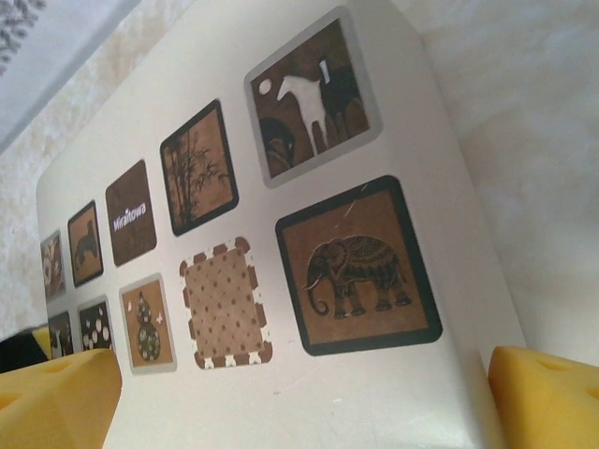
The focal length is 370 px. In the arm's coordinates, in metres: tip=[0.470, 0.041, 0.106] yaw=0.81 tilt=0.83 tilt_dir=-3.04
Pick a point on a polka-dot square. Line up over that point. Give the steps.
Polka-dot square: at (225, 301)
Where the gripper would land: (332, 355)
Gap right in the picture ≈ -0.045 m
Gap up in the picture ≈ 0.011 m
Picture right, in the arm's axes = (cos(yaw), sin(yaw)) = (cos(0.81), sin(0.81)) = (0.689, 0.724)
Picture up, in the arm's axes = (-sin(yaw), cos(yaw)) = (-0.724, 0.689)
Move = gap right × picture right + gap up × picture up = -0.045 × (0.689, 0.724) + 0.011 × (-0.724, 0.689) = (-0.039, -0.025) m
Target = tip + move = (0.470, 0.041) + (-0.039, -0.025) = (0.431, 0.016) m
Distance to move = √((-0.039)² + (-0.025)²) = 0.046 m
Lined up before moving (within 0.02 m)? 0.046 ≥ 0.02, so no
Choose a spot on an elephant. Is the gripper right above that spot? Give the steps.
Elephant: at (357, 267)
Where the gripper would land: (332, 355)
Gap right in the picture ≈ 0.008 m
Gap up in the picture ≈ 0.026 m
Picture right, in the arm's axes = (cos(yaw), sin(yaw)) = (cos(0.81), sin(0.81)) = (0.689, 0.724)
Picture up, in the arm's axes = (-sin(yaw), cos(yaw)) = (-0.724, 0.689)
Move = gap right × picture right + gap up × picture up = 0.008 × (0.689, 0.724) + 0.026 × (-0.724, 0.689) = (-0.013, 0.024) m
Target = tip + move = (0.470, 0.041) + (-0.013, 0.024) = (0.457, 0.065) m
Distance to move = √((-0.013)² + 0.024²) = 0.027 m
Lined up (within 0.02 m)? 0.027 ≥ 0.02, so no
